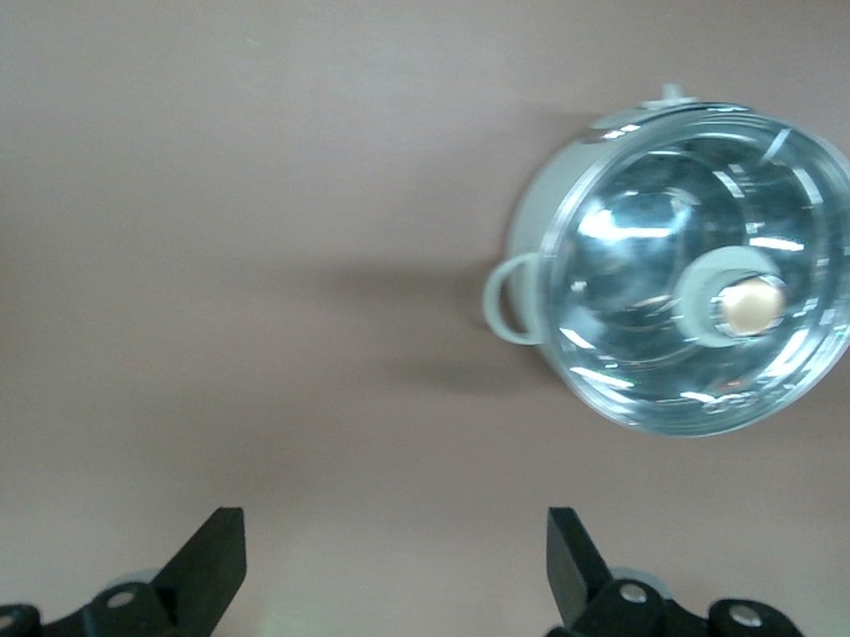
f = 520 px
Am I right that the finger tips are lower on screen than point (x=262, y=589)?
No.

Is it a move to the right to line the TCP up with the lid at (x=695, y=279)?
Yes.

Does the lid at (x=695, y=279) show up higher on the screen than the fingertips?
Yes.

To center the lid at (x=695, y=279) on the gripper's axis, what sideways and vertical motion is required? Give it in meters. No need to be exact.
0.19 meters to the right, then 0.08 meters up.

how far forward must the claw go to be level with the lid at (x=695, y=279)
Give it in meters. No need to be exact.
0.19 meters.

